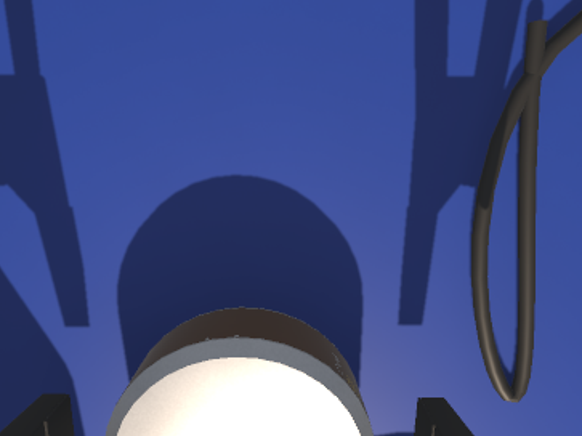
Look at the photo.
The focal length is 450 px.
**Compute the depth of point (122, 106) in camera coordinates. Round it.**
0.15 metres

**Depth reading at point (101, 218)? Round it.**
0.15 metres

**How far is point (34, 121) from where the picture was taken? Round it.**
0.15 metres

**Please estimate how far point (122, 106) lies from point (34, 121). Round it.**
0.03 metres

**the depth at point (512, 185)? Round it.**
0.16 metres

